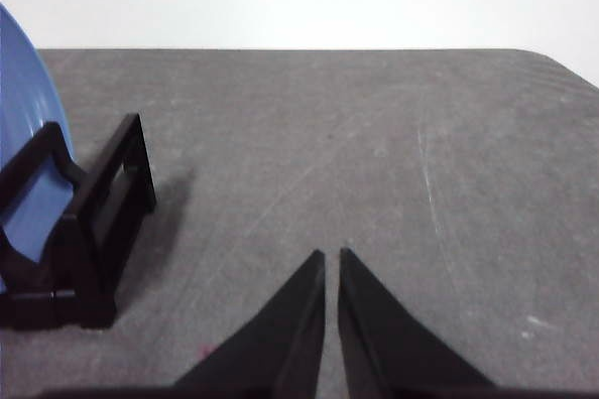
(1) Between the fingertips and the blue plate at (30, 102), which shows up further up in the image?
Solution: the blue plate at (30, 102)
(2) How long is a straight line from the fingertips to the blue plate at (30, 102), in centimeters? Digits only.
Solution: 30.5
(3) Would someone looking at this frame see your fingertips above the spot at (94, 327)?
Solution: yes
